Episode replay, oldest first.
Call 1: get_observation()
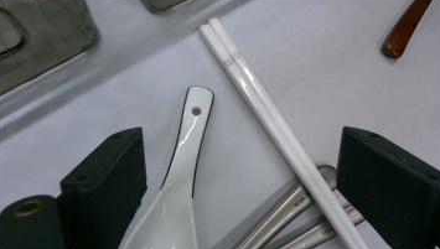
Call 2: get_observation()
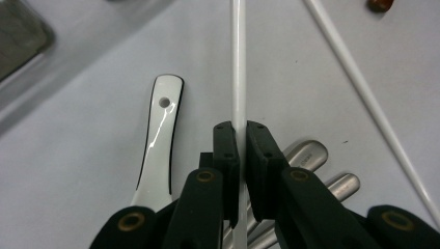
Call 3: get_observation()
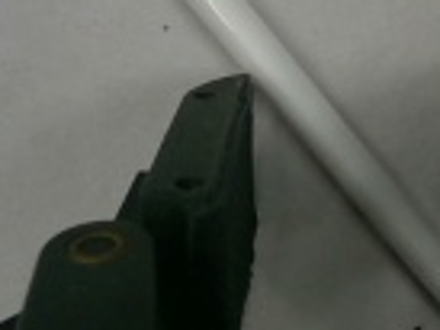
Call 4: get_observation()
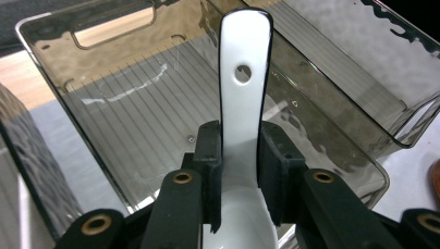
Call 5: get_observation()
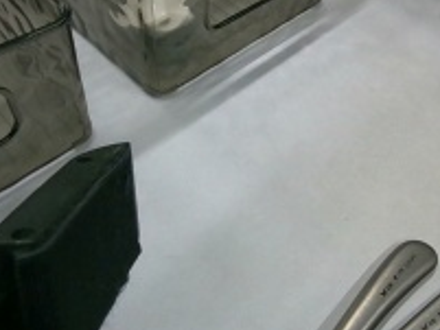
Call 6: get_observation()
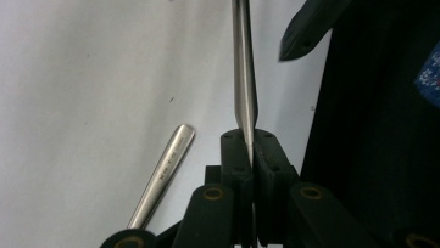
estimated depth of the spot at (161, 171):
167 millimetres
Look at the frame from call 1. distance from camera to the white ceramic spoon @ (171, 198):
153 millimetres
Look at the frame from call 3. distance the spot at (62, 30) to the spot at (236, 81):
28 millimetres
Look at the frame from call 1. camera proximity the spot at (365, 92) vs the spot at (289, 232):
the spot at (289, 232)
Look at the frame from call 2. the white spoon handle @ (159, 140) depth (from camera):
123 millimetres
